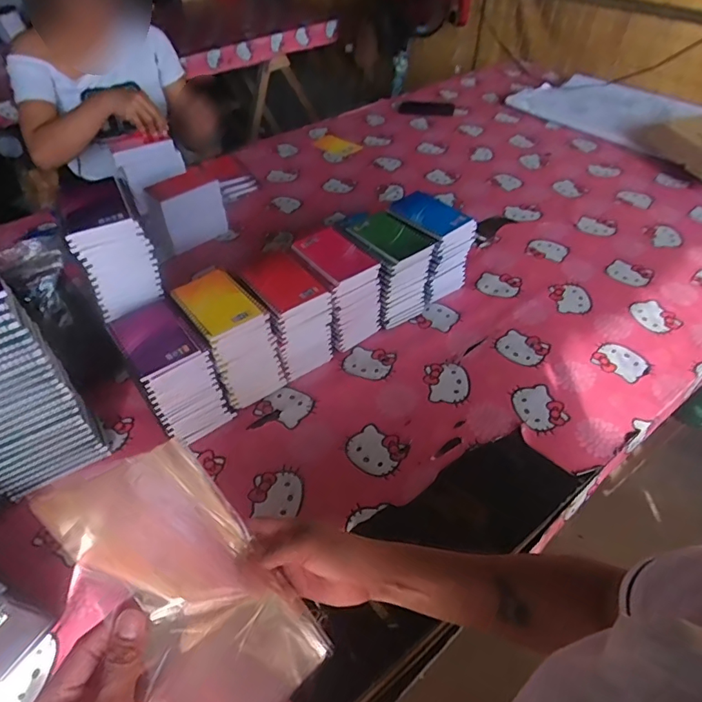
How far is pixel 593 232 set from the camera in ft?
3.788

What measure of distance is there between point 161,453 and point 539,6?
236.5 cm

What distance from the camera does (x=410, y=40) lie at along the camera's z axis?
7.430 ft

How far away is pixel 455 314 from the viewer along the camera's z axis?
90.4cm

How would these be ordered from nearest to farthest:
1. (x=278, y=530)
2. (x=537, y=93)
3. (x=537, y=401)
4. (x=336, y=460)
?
(x=278, y=530), (x=336, y=460), (x=537, y=401), (x=537, y=93)

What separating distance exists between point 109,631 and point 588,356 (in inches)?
30.68

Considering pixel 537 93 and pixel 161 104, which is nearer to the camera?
pixel 161 104

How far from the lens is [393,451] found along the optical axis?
709 mm

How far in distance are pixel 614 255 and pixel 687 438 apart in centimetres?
108.0

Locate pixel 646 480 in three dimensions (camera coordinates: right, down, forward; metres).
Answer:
(1.023, 0.448, 1.726)

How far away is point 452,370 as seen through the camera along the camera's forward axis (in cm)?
81.9

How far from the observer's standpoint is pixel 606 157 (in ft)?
4.826

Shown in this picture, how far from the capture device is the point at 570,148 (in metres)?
1.525

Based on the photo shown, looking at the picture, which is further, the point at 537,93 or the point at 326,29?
the point at 326,29

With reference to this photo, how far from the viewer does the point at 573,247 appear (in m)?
1.096

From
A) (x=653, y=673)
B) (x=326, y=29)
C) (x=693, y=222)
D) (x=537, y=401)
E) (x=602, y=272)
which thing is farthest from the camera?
(x=326, y=29)

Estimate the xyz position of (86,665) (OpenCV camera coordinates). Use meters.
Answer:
(-0.172, 0.205, 0.324)

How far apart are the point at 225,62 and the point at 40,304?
2.049 metres

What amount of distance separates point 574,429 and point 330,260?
1.469 ft

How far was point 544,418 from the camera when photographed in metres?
0.754

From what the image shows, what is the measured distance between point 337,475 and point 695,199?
48.36 inches

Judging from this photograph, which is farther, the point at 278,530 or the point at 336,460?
the point at 336,460

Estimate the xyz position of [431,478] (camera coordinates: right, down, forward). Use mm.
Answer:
(109, 172, 672)
